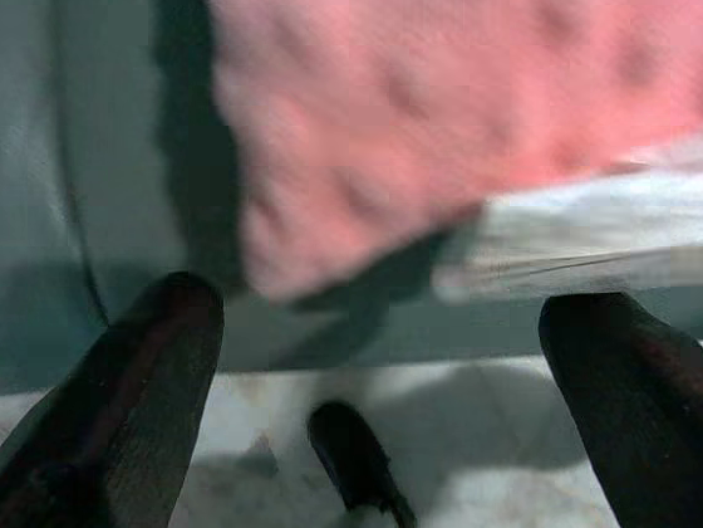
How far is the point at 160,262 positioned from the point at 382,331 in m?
0.082

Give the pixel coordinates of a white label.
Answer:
(600,234)

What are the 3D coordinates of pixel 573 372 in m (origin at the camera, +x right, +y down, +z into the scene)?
(0.039, 0.019, 0.090)

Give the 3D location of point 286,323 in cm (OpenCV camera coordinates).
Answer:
(-2.2, 2.0, 17.6)

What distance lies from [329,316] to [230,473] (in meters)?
0.577

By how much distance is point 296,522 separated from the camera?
0.656m

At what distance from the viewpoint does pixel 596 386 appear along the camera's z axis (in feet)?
0.269

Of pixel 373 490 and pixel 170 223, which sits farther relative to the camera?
pixel 373 490

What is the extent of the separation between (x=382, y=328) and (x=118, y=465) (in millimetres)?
120

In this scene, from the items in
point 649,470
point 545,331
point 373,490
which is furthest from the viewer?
point 373,490

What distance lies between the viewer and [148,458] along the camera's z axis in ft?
0.222

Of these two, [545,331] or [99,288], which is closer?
[545,331]

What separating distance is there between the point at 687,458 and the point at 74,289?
0.190 meters

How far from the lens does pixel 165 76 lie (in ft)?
0.574

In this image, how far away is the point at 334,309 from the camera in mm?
168

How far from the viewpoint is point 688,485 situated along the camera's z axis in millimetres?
61

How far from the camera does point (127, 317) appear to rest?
3.18 inches

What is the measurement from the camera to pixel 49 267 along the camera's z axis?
184 mm
